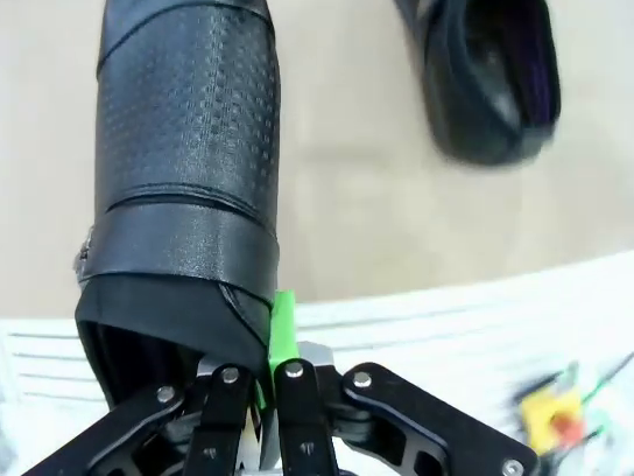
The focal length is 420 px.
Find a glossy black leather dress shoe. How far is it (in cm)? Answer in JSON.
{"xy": [180, 257], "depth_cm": 11.2}
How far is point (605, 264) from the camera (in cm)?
42.6
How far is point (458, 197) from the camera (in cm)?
30.2
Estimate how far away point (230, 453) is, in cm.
7.7
